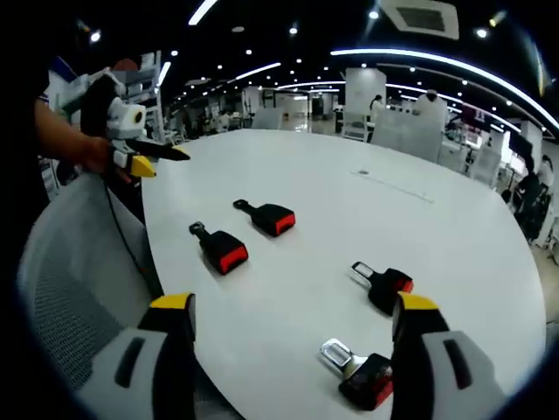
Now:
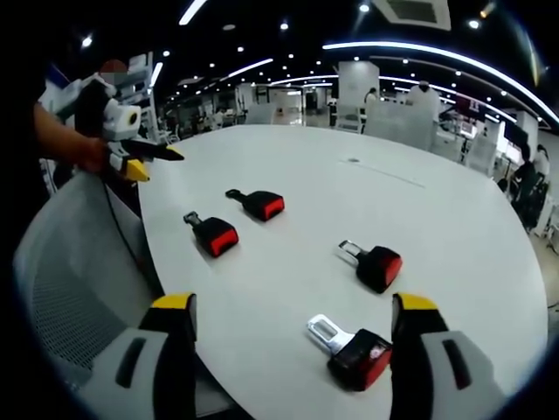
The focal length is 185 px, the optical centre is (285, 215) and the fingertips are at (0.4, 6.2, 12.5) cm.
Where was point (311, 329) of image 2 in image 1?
[324, 353]
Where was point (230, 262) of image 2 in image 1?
[239, 280]
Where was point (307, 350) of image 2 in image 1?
[319, 373]
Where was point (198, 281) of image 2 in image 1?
[206, 298]
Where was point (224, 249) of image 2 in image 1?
[232, 266]
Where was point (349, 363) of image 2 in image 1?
[361, 386]
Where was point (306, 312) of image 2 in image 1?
[317, 334]
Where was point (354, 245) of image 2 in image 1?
[366, 267]
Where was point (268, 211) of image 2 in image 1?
[279, 226]
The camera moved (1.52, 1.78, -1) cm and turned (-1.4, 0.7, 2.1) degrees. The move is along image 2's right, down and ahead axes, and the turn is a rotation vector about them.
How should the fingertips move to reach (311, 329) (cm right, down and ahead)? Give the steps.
Match in image 1: (324, 353)
Lens distortion: too large to triangulate
Estimated depth ≈ 15.3 cm
Right of the camera ≈ 2.5 cm
Down from the camera ≈ 11.0 cm
Offset = (right, down, depth) − fingertips = (2.5, 11.0, 15.3) − (0.4, 6.2, 12.5) = (2.1, 4.8, 2.8) cm
Between the fingers? no
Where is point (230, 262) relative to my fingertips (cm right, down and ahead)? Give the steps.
Match in image 1: (239, 280)
Lens distortion: too large to triangulate
Estimated depth ≈ 24.0 cm
Right of the camera ≈ -7.6 cm
Down from the camera ≈ 6.4 cm
Offset = (right, down, depth) − fingertips = (-7.6, 6.4, 24.0) − (0.4, 6.2, 12.5) = (-8.0, 0.2, 11.5) cm
Between the fingers? no
